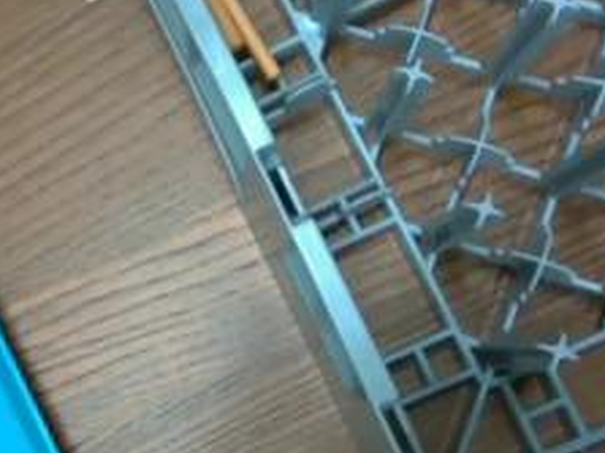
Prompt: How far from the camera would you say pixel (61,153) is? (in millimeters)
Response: 414 mm

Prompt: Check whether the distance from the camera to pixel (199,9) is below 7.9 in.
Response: no

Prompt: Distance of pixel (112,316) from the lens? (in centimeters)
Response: 40.6 cm

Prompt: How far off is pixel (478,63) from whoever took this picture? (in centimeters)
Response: 41.1 cm

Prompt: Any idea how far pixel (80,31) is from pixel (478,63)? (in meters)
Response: 0.180 m

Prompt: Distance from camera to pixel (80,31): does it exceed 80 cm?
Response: no

